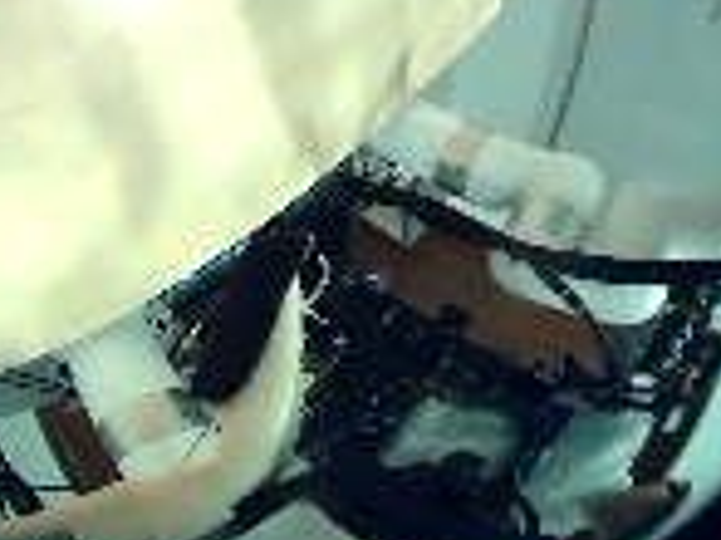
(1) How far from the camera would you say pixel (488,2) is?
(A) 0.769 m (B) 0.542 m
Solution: (B) 0.542 m
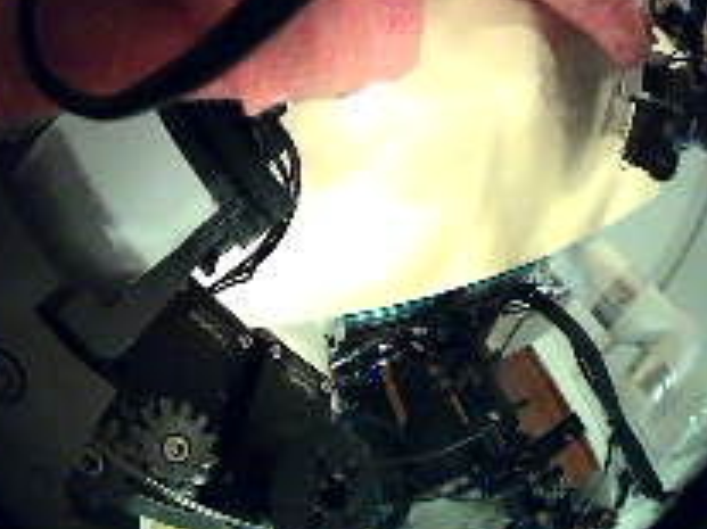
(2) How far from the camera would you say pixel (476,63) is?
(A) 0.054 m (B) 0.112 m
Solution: (B) 0.112 m
